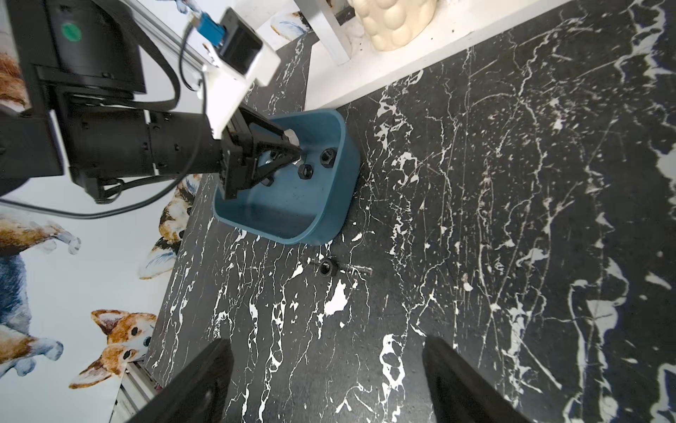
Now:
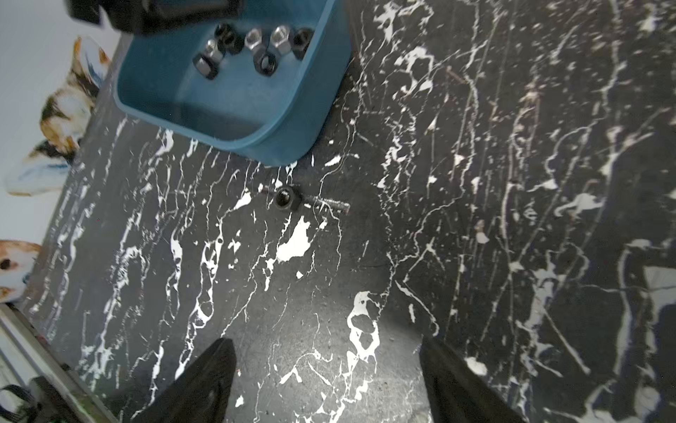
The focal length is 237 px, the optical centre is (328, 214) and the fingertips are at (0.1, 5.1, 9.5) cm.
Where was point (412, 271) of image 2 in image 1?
[421, 316]
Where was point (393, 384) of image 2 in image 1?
[419, 407]
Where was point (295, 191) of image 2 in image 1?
[332, 262]
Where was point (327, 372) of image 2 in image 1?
[369, 400]
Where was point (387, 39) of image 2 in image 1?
[384, 148]
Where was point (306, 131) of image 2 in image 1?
[337, 218]
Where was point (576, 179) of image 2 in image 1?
[527, 238]
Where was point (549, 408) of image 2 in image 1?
[536, 419]
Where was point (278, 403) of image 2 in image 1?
out of view
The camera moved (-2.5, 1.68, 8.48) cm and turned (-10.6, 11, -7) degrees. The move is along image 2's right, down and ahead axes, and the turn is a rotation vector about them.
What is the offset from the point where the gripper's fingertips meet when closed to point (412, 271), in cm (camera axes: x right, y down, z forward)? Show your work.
In image 1: (421, 316)
Lens distortion: small
Without the rotation = (421, 316) rotated by (10.6, -11, 7) degrees = (359, 270)
Shift in x = 359 - 412 = -53 px
Pixels from centre = 359 - 328 = 31 px
Depth = (focal length * move right - pixels from centre * move ahead) / shift = (237 * (-2.5) - 31 * 8.48) / (-53) = (-592.5 - 262.88) / (-53) = -855.38 / (-53) = 16.1 cm
Right of the camera: about 5.7 cm
Down from the camera: about 3.6 cm
From the fingertips = (right, down, depth) - fingertips = (5.7, 3.6, 16.1) - (0.1, 5.1, 9.5) = (5.6, -1.5, 6.6) cm
Would closing now pinch that exact spot? no
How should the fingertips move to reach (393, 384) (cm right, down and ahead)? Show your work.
In image 1: (419, 407)
Lens distortion: small
Without the rotation = (419, 407) rotated by (10.6, -11, 7) degrees = (345, 342)
Shift in x = 345 - 393 = -48 px
Pixels from centre = 345 - 328 = 17 px
Depth = (focal length * move right - pixels from centre * move ahead) / shift = (237 * (-2.5) - 17 * 8.48) / (-48) = (-592.5 - 144.16) / (-48) = -736.66 / (-48) = 15.3 cm
Right of the camera: about 4.3 cm
Down from the camera: about 10.3 cm
From the fingertips = (right, down, depth) - fingertips = (4.3, 10.3, 15.3) - (0.1, 5.1, 9.5) = (4.2, 5.2, 5.8) cm
Would closing now pinch that exact spot? no
